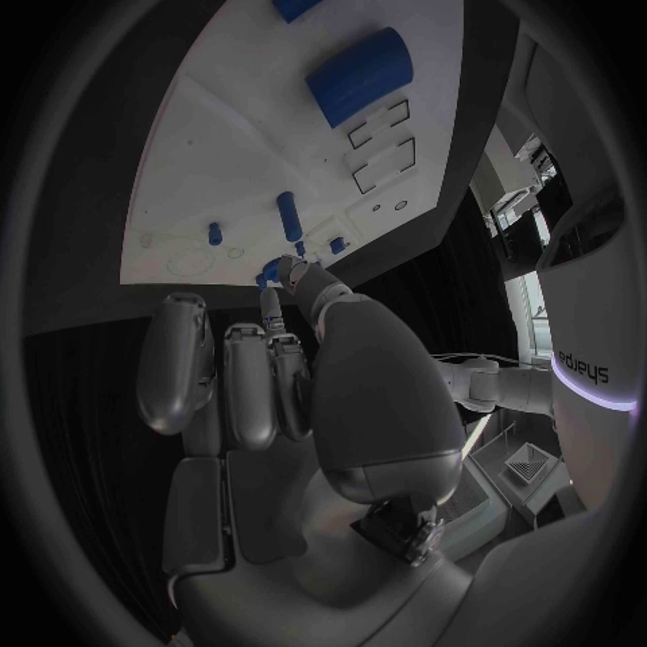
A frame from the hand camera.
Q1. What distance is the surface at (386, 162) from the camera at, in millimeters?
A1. approximately 144 mm

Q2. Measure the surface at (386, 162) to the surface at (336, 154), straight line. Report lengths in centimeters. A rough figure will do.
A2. approximately 5 cm

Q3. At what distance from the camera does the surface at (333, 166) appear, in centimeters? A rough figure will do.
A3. approximately 16 cm

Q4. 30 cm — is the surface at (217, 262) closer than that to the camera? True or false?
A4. true

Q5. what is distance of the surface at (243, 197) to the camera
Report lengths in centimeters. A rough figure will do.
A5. approximately 14 cm

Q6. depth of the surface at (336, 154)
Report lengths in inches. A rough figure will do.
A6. approximately 6 in

